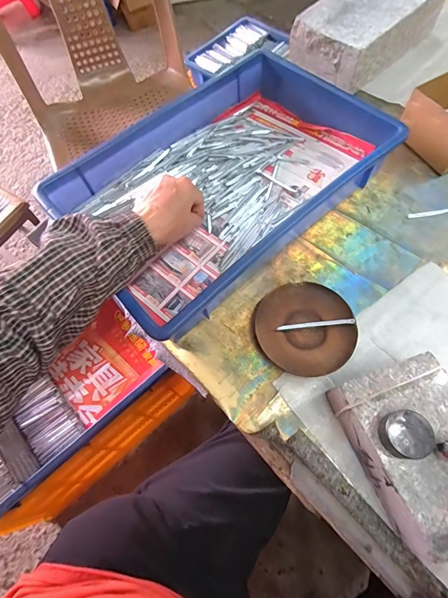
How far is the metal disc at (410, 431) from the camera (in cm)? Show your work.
Opposite edges: (378, 434), (434, 434)
Actual span ≈ 4.9 cm
Apparent span = 434 - 378 = 56 px
Focal length ≈ 320 px
Distance = focal length × actual span / apparent span = 320 × 4.9 / 56 = 28.0 cm
